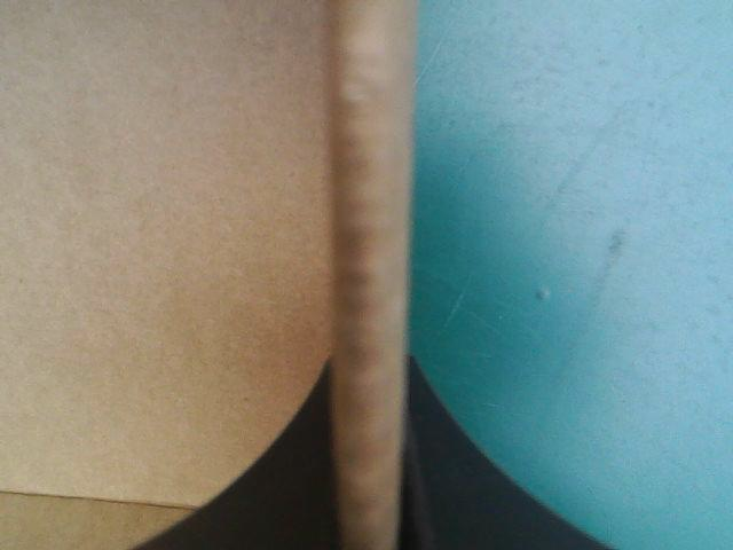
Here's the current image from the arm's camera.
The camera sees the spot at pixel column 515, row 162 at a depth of 25.6 centimeters.
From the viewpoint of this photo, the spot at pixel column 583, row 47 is 24.9 centimeters away.
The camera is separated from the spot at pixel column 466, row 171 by 26.2 centimeters.
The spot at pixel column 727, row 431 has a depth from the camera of 23.1 centimeters.
